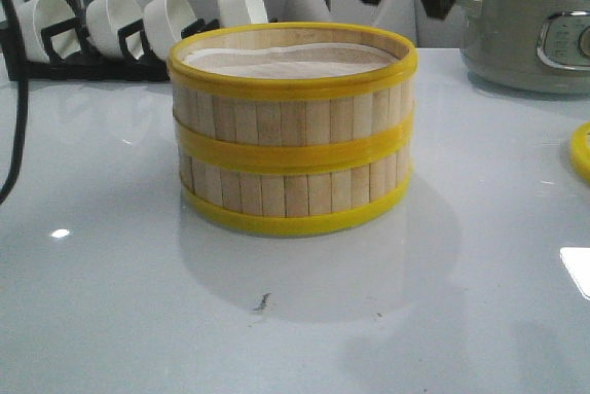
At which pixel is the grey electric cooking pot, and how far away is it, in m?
(561, 24), 0.628 m
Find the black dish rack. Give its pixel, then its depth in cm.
(62, 46), 84.9 cm
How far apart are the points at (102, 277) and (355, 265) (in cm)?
18.2
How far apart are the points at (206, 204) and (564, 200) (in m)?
0.315
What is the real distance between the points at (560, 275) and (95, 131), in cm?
52.5
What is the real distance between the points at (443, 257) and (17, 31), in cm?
71.3
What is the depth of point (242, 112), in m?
0.364
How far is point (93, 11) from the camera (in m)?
0.768
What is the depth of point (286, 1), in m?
1.058
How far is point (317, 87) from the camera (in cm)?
35.8
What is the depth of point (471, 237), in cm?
40.6
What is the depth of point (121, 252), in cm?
38.9
